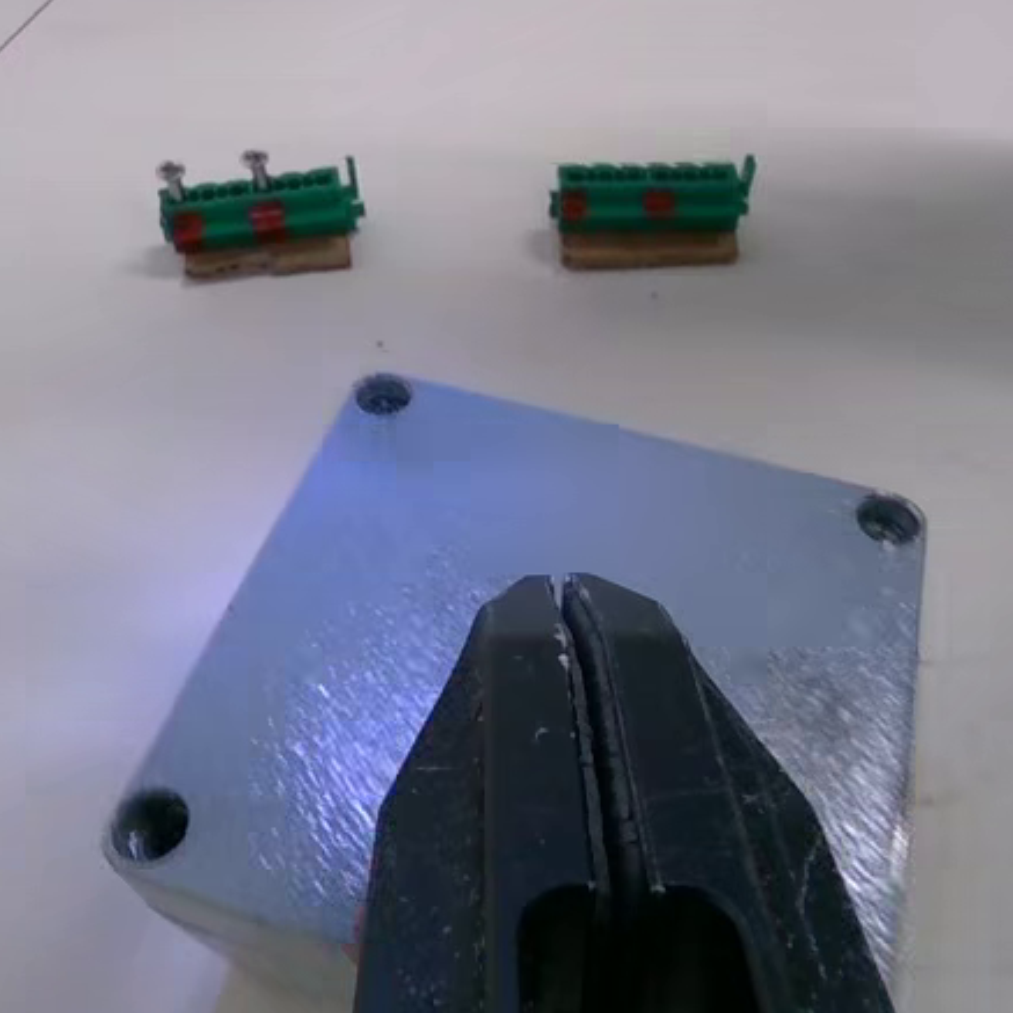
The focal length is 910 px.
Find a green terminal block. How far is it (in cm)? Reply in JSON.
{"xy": [627, 216], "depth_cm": 21.4}
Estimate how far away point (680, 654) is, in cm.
7.9
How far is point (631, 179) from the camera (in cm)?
21.6
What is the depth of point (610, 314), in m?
0.211
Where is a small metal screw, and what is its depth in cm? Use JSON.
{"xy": [170, 170], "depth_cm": 20.6}
